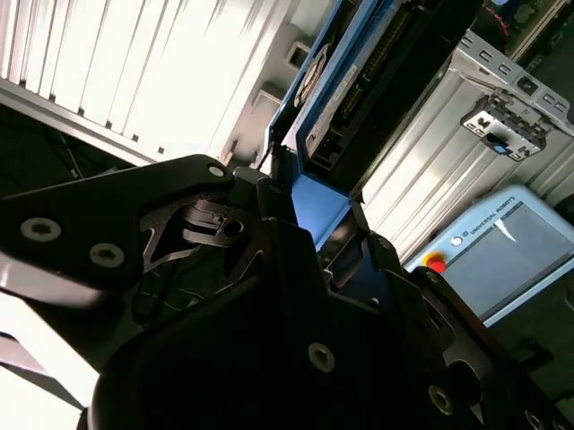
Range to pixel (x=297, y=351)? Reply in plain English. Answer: The depth is 0.064 meters.
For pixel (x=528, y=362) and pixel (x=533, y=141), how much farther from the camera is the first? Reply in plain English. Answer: Roughly 1.579 meters farther from the camera.
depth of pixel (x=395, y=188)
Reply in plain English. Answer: About 0.553 meters.
